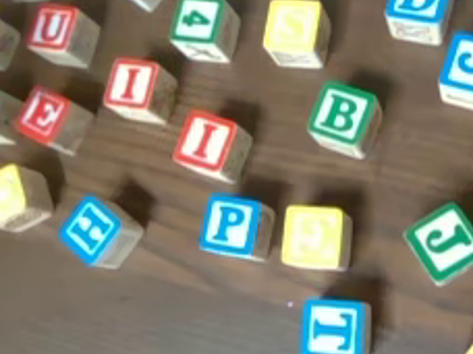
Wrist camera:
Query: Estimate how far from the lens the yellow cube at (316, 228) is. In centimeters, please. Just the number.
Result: 34.6
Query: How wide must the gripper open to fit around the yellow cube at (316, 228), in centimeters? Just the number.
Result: 3.3
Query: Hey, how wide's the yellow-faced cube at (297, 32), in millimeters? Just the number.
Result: 35
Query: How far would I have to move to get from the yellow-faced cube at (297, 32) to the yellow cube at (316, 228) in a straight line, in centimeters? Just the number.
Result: 11.1
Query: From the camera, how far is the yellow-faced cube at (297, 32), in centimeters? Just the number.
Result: 37.6
